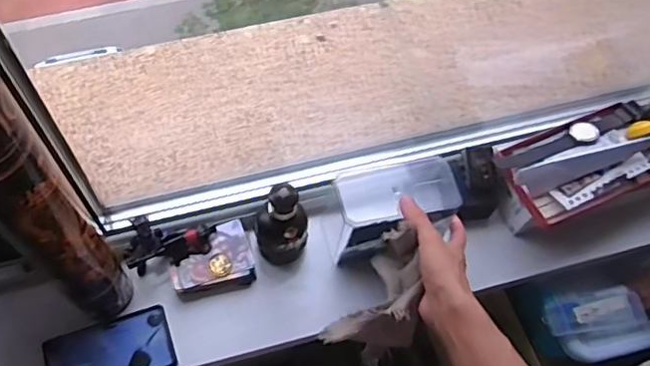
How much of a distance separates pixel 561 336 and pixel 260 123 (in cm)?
47.0

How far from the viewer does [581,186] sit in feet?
2.175

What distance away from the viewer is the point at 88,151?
0.706 m

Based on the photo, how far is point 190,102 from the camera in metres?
0.765

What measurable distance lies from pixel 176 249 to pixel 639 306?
1.906 feet

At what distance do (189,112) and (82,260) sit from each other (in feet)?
1.018

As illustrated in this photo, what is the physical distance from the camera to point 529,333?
81.2cm

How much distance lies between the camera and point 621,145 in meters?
0.681

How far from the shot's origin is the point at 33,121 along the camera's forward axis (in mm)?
425

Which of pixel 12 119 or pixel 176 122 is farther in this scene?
pixel 176 122

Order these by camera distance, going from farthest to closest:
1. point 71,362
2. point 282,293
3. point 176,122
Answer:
point 176,122 > point 282,293 > point 71,362

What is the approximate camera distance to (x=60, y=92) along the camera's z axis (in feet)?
2.471

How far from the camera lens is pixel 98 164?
69.7 cm

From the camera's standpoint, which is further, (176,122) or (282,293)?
(176,122)

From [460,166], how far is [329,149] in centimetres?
16.7

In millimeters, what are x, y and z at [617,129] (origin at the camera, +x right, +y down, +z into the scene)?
(349, -63, 714)

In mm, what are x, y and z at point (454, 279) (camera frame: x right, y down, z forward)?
(117, 90, 523)

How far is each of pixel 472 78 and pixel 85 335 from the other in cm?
61.4

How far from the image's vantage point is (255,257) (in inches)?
26.22

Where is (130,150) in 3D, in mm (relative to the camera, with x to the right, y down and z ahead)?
(-257, -43, 713)

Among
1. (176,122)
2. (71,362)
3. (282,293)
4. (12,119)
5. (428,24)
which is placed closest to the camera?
(12,119)

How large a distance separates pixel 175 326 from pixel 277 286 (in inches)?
5.07

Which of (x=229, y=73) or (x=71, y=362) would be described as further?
(x=229, y=73)
